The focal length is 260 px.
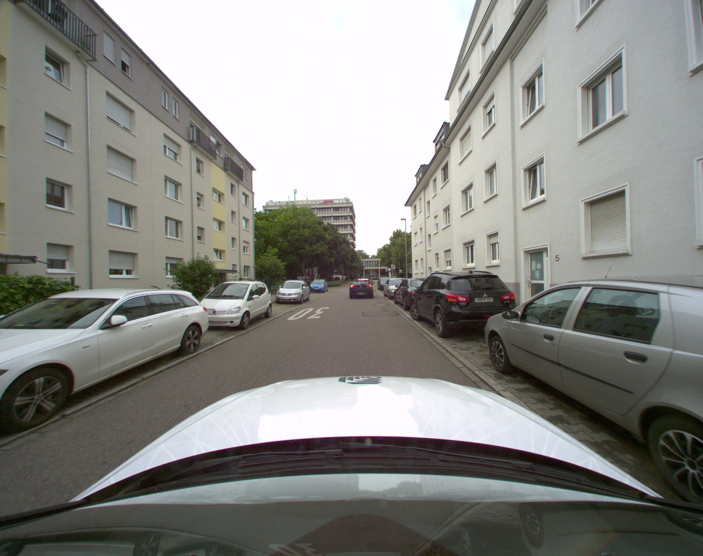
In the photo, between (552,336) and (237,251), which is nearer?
(552,336)

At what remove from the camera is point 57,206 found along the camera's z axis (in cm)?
1191

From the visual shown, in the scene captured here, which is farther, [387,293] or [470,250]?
[387,293]

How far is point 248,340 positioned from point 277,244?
163 feet

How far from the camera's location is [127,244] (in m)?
14.7

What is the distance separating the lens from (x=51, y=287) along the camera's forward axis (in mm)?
6650

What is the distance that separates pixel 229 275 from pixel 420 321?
22735mm

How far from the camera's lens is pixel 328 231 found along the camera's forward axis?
51.4 metres

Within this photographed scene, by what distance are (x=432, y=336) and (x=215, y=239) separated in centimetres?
2313

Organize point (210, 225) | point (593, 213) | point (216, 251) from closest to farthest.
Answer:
point (593, 213)
point (210, 225)
point (216, 251)

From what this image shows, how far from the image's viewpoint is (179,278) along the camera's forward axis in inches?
606

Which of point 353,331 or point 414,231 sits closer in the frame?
point 353,331

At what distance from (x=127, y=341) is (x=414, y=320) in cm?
751

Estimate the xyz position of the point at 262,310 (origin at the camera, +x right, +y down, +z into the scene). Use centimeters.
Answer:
(-377, 133, 1053)

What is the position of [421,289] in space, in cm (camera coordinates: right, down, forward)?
(213, 42, 860)

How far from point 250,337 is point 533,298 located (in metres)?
6.83

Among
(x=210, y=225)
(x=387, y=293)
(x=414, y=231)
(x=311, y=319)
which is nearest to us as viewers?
(x=311, y=319)

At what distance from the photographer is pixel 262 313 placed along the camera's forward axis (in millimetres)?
10706

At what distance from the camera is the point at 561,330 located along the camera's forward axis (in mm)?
2764

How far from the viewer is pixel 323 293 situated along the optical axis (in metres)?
27.8

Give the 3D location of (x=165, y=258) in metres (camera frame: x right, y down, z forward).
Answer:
(-13.02, -1.22, 17.94)

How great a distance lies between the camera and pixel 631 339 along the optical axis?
6.86 feet

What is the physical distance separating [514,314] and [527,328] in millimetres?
287
